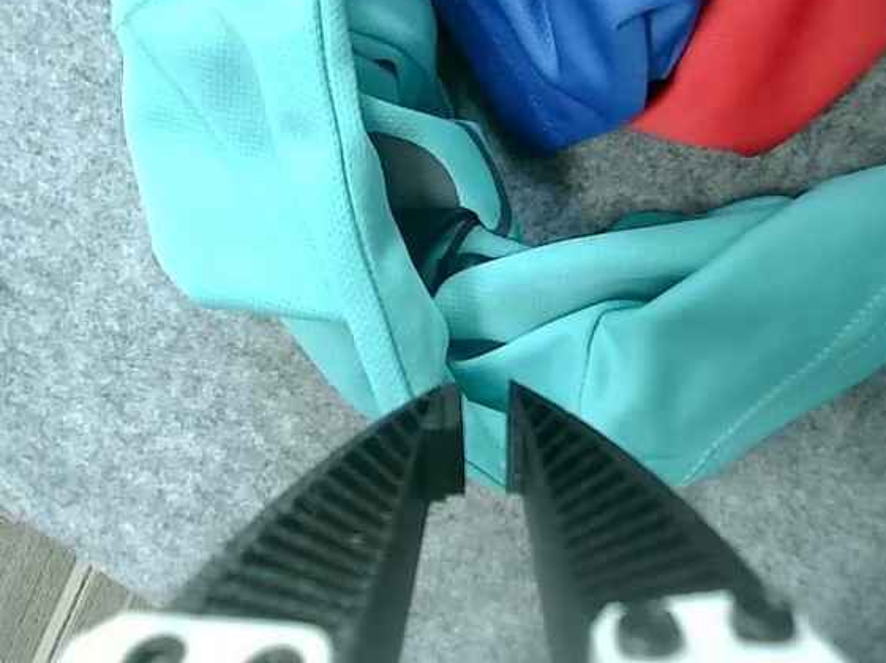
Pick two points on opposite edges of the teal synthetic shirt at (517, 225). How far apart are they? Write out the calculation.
True span ≈ 19.9 cm
Edges: (118, 38), (854, 383)
Span in pixels = sqrt((854 - 118)^2 + (383 - 38)^2) = 813 px
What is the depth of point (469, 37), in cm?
19.0
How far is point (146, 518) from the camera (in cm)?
25.1
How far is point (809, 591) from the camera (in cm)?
20.3
